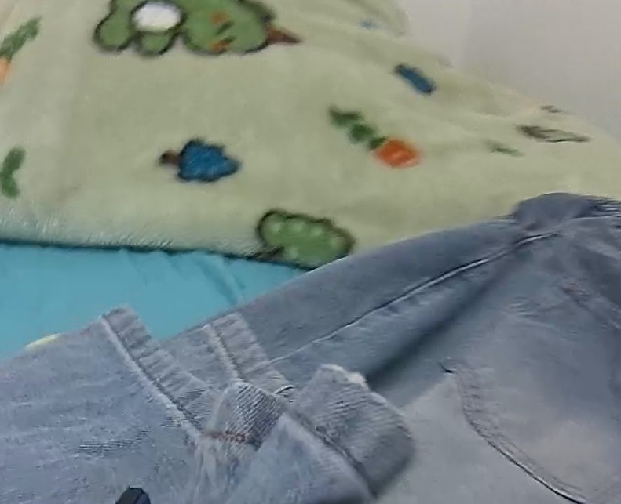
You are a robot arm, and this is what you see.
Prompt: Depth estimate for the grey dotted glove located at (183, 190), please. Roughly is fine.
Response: I can't tell, because I don't see any grey dotted glove.

